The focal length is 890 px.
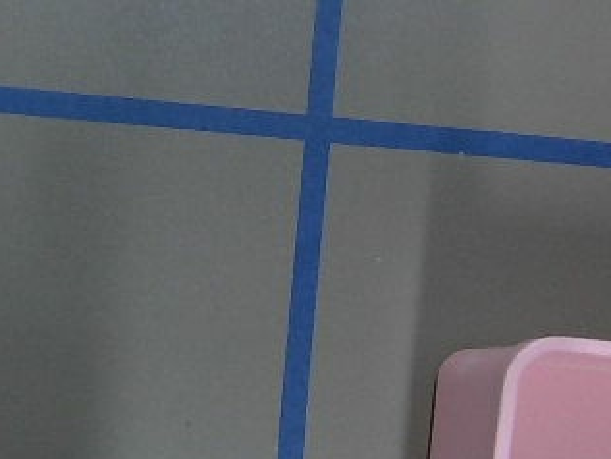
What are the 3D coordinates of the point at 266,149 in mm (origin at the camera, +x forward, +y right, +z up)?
(352, -15, 31)

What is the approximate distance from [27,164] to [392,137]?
14.3cm

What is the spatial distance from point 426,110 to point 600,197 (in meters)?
0.078

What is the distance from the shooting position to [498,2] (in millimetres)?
367

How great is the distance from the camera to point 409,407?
35.0 centimetres

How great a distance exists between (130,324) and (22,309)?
1.65 inches

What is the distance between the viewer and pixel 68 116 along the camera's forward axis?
1.126 feet

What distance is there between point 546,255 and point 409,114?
0.256 ft

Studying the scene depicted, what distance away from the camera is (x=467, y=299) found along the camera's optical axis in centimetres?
35.6

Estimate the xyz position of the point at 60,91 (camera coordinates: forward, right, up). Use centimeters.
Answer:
(34.3, -9.5, 5.4)

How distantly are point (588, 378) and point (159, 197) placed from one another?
182 mm

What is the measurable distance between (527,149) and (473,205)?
0.031 metres

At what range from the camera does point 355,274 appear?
0.352m

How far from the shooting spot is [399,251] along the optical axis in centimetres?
35.5

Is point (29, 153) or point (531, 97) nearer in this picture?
point (29, 153)

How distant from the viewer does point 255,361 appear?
345 millimetres

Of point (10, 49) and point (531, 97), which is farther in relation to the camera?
point (531, 97)

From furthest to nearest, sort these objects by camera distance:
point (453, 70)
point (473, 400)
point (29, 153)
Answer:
point (453, 70)
point (29, 153)
point (473, 400)

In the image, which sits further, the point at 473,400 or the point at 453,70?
the point at 453,70

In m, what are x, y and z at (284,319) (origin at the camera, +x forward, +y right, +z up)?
(0.348, -0.008, -0.035)

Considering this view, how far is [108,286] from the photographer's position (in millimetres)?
341

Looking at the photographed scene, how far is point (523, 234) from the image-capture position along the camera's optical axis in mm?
361

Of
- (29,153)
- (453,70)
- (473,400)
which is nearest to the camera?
(473,400)
